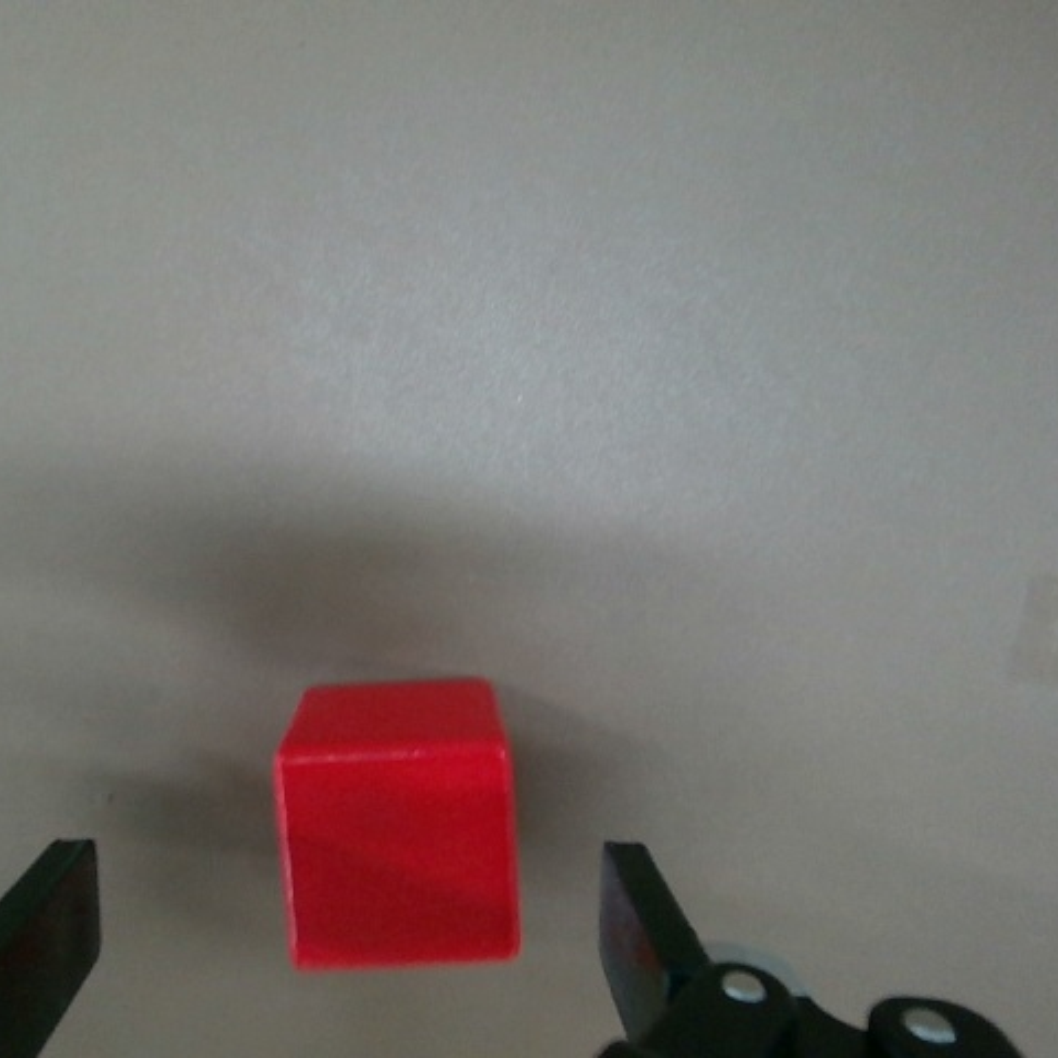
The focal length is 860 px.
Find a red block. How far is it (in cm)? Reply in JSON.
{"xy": [395, 821], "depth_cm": 17.8}
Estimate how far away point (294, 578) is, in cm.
22.2
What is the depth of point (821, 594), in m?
0.220
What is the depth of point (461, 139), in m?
0.209
